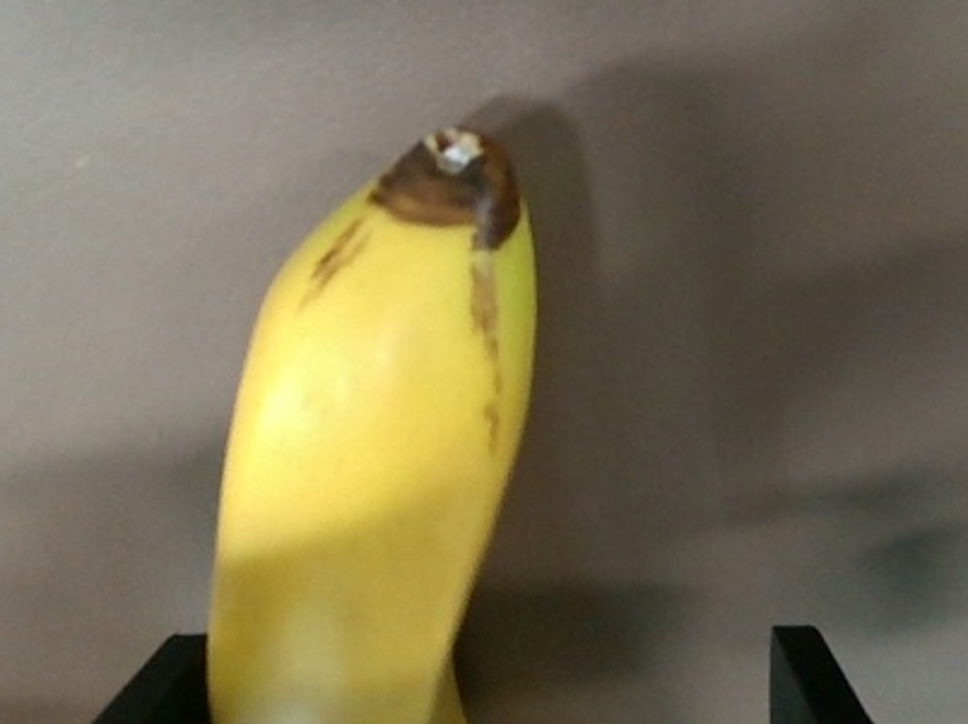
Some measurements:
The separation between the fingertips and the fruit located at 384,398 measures 8.0 centimetres.
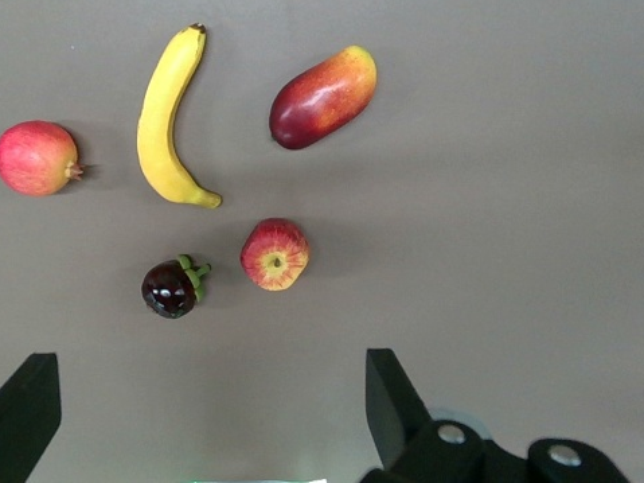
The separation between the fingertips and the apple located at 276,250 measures 36.1 centimetres.
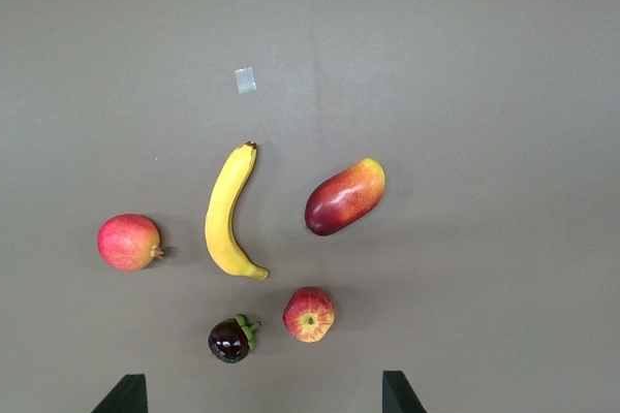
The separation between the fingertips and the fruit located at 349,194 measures 36.3 centimetres.
